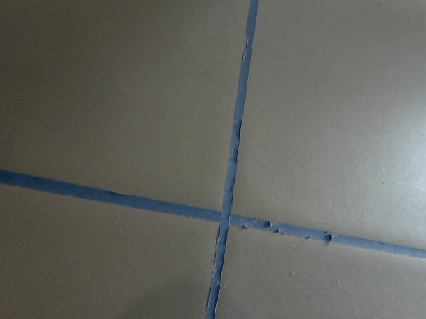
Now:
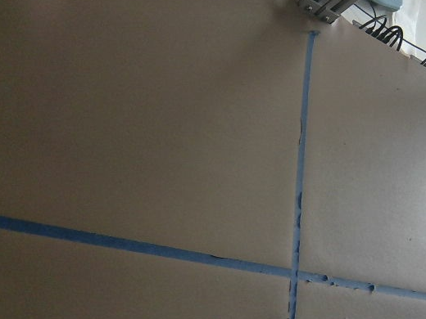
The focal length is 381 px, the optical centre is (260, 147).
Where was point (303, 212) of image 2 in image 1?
[242, 144]
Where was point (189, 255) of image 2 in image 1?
[74, 190]
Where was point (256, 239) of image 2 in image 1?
[174, 174]
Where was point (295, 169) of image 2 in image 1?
[233, 91]
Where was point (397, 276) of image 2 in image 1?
[364, 225]
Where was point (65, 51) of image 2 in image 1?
out of view
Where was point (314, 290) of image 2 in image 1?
[252, 238]
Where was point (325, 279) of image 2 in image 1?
[267, 225]
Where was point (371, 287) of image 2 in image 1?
[328, 237]
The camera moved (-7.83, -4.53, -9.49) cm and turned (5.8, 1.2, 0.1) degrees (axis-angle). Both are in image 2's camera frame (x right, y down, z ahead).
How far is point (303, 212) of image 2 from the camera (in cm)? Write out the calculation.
Same point in image 1: (242, 144)
Lens distortion: small
With the camera's turn undone = (242, 144) rotated by (-5.8, -1.2, -0.1) degrees = (234, 183)
Parallax in x = 234 - 303 = -69 px
Pixels from centre = 234 - 260 = -26 px
Depth = (focal length * move right - pixels from centre * move ahead) / parallax = (381 * (-7.83) - (-26) * (-9.49)) / (-69) = (-2983.23 - 246.74) / (-69) = -3229.97 / (-69) = 46.8 cm
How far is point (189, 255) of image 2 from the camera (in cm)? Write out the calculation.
Same point in image 1: (74, 190)
Lens distortion: small
With the camera's turn undone = (74, 190) rotated by (-5.8, -1.2, -0.1) degrees = (61, 231)
Parallax in x = 61 - 189 = -128 px
Pixels from centre = 61 - 260 = -199 px
Depth = (focal length * move right - pixels from centre * move ahead) / parallax = (381 * (-7.83) - (-199) * (-9.49)) / (-128) = (-2983.23 - 1888.51) / (-128) = -4871.74 / (-128) = 38.1 cm
